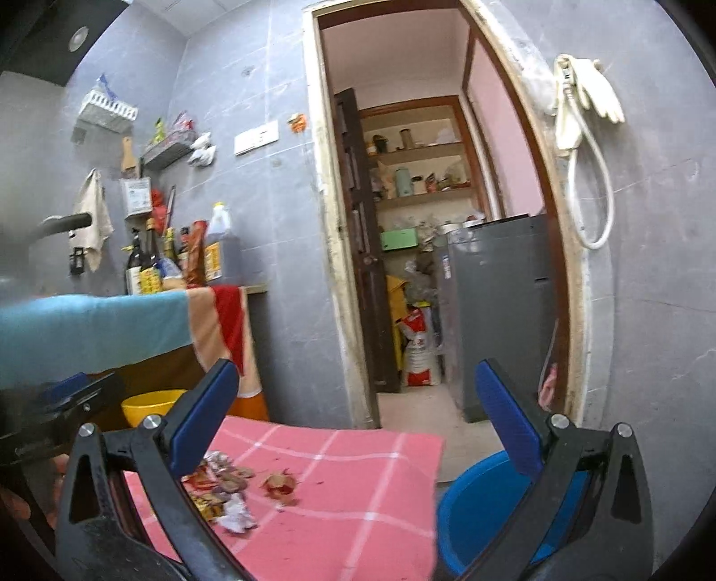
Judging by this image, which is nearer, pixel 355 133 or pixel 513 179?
pixel 513 179

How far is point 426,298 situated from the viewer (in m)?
1.693

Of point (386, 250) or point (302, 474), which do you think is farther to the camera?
point (386, 250)

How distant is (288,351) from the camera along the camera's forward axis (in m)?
0.800

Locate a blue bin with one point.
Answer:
(483, 505)

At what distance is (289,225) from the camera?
30.86 inches

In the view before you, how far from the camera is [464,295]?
1.021 m

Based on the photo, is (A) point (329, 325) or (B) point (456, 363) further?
(B) point (456, 363)

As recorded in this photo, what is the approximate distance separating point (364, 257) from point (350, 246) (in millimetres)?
765

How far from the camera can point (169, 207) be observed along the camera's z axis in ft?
2.933

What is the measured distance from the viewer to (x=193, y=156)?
0.793m

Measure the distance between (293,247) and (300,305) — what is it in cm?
16.9

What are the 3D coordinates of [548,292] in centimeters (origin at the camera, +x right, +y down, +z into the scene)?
(82.1, 3.3, 94.6)

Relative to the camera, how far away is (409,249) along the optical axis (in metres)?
1.808

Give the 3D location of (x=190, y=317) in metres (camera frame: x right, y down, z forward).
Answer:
(-0.337, 0.070, 0.495)

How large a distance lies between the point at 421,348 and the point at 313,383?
95.6 cm

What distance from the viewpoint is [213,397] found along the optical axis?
0.082 m

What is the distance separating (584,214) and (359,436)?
81.6 centimetres
